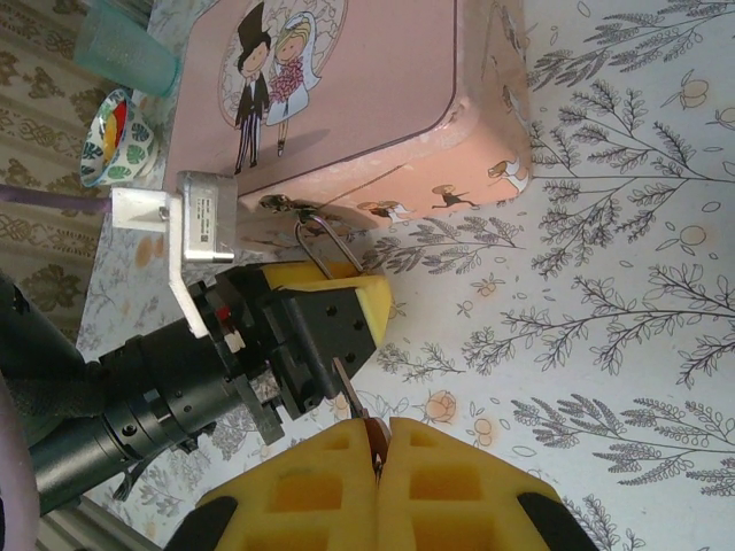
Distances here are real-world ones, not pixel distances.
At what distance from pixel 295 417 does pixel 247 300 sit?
6.5 cm

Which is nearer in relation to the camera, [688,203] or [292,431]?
[688,203]

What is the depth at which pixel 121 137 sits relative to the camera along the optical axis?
490 millimetres

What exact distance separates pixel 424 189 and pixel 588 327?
10.5 centimetres

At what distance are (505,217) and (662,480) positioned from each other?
0.461 ft

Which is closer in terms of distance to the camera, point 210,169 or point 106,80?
point 210,169

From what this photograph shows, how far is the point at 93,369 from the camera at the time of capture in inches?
7.92

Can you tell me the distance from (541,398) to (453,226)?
0.354 feet

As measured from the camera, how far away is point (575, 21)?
0.25 meters

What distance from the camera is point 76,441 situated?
0.635ft

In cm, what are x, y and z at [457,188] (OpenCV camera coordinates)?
(4.6, -4.5, 23.6)

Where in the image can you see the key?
(354, 408)

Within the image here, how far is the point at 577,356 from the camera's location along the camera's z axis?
8.26 inches

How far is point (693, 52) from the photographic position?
207mm

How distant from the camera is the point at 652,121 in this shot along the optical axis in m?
0.21

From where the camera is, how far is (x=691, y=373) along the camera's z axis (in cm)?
18.1

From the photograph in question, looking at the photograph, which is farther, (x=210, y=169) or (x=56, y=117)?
(x=56, y=117)

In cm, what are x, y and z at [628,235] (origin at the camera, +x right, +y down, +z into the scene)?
(12.0, -1.8, 20.7)
